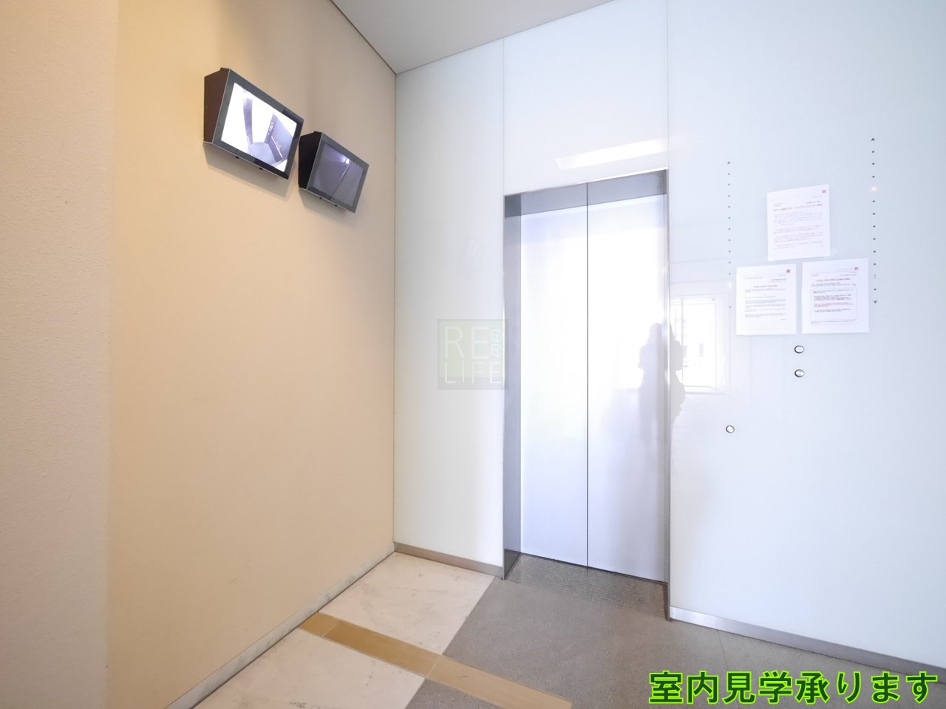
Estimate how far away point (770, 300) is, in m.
1.64
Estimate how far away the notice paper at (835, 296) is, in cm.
155.2
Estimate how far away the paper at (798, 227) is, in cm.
160.4
